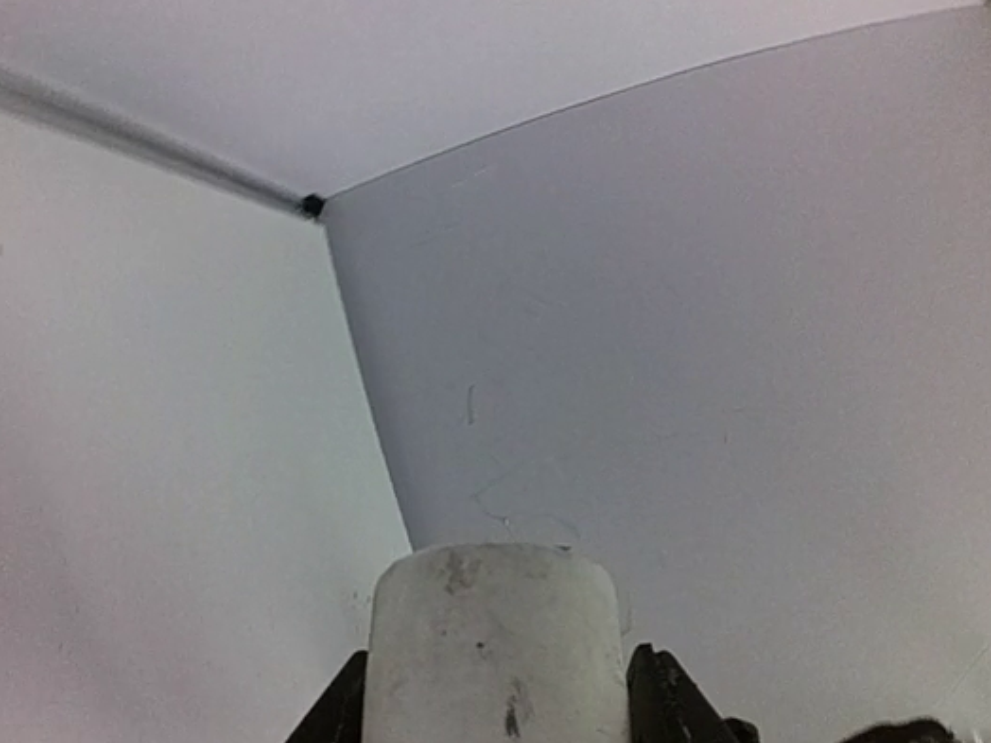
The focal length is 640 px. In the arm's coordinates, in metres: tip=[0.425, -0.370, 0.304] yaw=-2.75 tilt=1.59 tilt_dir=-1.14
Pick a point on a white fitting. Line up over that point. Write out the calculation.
White fitting: at (494, 706)
Where the gripper would land: left of the image
Offset right in the image ≈ -0.017 m (as if seen from straight overhead; perspective puts the point's pixel right of the landing spot)
Offset up in the image ≈ -0.019 m
Image right, in the arm's axes = (cos(yaw), sin(yaw)) = (cos(-2.75), sin(-2.75)) = (-0.924, -0.382)
Image up, in the arm's axes = (-sin(yaw), cos(yaw)) = (0.382, -0.924)
Move = offset right * image right + offset up * image up = -0.017 * (-0.924, -0.382) + (-0.019) * (0.382, -0.924) = (0.008, 0.024) m
Goal = tip + move = (0.425, -0.370) + (0.008, 0.024) = (0.433, -0.346) m
Length of the move = sqrt(0.008^2 + 0.024^2) = 0.025 m
Lined up before moving (within 0.02 m)? 0.025 >= 0.02, so no
